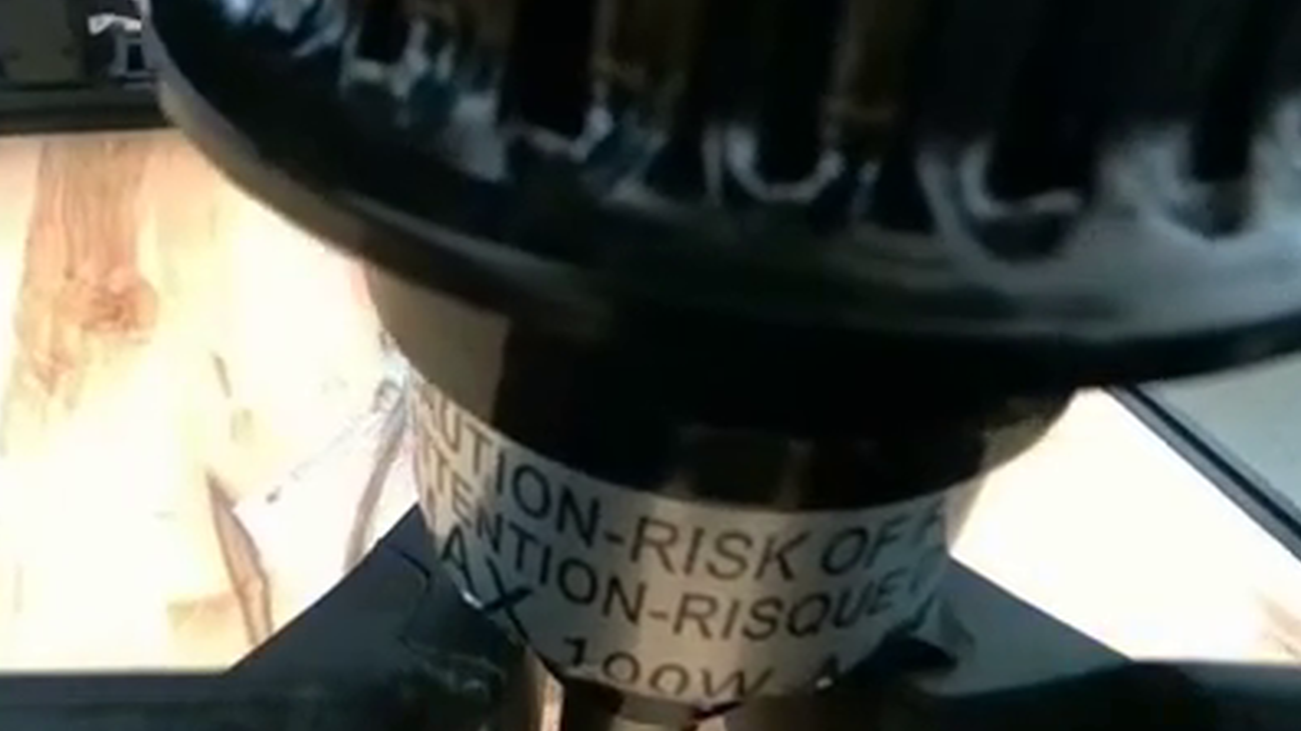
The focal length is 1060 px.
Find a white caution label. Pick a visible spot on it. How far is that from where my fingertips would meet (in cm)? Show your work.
Where the fingertips would meet: at (641, 457), depth ≈ 11.0 cm
White caution label: at (699, 604), depth ≈ 5.8 cm
Ahead = object depth - fingertip depth = 5.8 - 11.0 = -5.2 cm
Right of the fingertips ≈ -0.2 cm
Down from the fingertips ≈ -0.1 cm
Straight-line distance = √(ahead² + right² + down²) = √((-5.2)² + (-0.2)² + (-0.1)²) = 5.2 cm
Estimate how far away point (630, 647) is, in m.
0.06
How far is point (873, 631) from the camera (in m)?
0.06
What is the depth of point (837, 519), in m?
0.05
